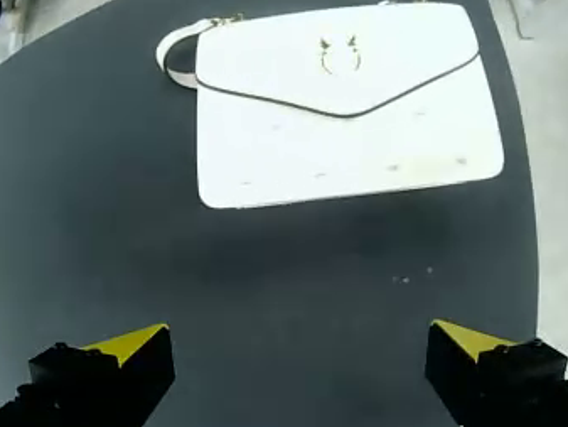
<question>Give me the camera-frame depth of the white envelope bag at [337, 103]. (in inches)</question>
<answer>Approx. 8.0 inches.</answer>
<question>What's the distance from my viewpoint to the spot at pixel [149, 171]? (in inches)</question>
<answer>Approx. 11.8 inches.</answer>
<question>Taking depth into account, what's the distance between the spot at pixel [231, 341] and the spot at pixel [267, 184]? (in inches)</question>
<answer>Approx. 6.2 inches.</answer>
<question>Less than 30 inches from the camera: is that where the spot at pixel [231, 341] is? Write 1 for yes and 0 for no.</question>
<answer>1</answer>
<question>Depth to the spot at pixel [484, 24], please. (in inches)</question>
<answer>Approx. 9.5 inches.</answer>
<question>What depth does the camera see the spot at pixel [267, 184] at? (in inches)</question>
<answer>Approx. 8.4 inches.</answer>
